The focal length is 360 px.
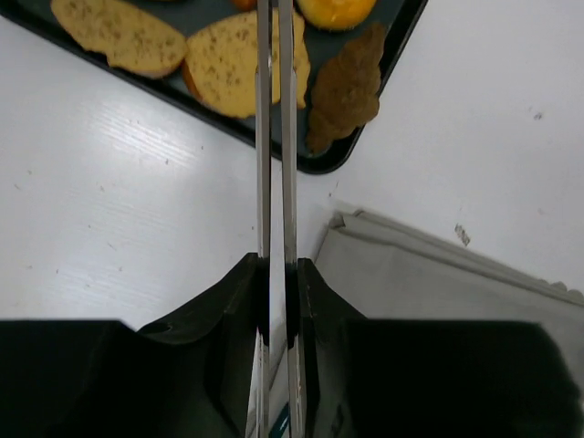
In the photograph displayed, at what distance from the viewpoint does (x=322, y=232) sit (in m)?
0.397

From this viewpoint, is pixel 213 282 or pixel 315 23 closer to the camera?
pixel 315 23

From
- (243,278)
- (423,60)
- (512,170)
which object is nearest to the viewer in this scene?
(243,278)

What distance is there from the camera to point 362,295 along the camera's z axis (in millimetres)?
410

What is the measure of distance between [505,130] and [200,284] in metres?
0.396

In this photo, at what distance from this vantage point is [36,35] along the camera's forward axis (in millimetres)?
303

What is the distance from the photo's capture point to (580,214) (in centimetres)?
47.1

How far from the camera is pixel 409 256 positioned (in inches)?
16.10

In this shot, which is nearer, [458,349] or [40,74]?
[458,349]

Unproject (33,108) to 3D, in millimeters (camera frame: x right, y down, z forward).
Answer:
(-231, -102, 317)

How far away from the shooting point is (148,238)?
0.358 m

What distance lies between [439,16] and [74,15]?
352mm

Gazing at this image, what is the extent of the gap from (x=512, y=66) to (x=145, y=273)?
46.9cm

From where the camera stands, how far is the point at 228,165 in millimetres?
362

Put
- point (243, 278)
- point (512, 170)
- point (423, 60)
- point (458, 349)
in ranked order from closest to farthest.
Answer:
point (458, 349)
point (243, 278)
point (423, 60)
point (512, 170)

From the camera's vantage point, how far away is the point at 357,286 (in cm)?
40.3

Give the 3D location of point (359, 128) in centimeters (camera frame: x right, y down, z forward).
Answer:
(6.7, -9.4, 35.7)

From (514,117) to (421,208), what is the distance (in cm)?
15.8

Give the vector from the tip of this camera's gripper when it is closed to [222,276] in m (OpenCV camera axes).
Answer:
(-0.068, 0.040, 0.232)

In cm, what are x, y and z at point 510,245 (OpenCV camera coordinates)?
(28.0, 2.9, 45.5)

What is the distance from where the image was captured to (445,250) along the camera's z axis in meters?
0.431

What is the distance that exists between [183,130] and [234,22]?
0.357 ft

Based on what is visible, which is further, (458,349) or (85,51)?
(85,51)

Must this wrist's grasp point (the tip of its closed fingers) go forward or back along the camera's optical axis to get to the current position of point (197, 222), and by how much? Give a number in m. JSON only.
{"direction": "forward", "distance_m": 0.217}

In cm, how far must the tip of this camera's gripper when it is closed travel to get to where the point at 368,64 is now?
22.6

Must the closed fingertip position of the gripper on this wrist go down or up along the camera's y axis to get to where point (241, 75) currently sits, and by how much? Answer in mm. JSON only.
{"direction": "up", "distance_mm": 151}

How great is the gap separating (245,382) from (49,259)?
315 millimetres
